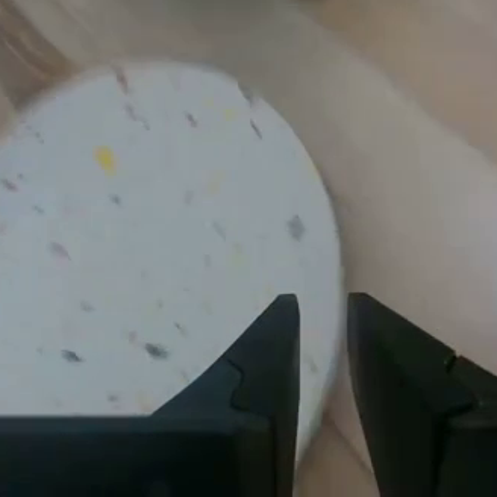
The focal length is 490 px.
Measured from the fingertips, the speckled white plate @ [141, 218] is 0.120 metres away.
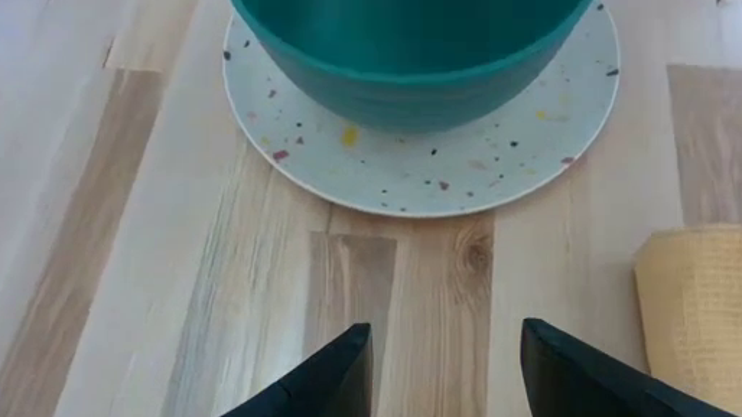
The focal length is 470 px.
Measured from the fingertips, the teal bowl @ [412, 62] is 0.176 metres away.
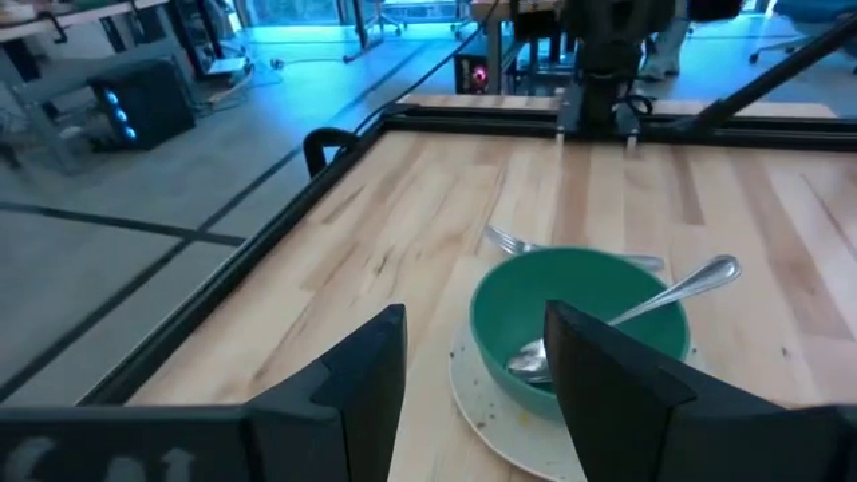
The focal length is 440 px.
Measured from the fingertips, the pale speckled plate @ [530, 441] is 0.240 metres away.
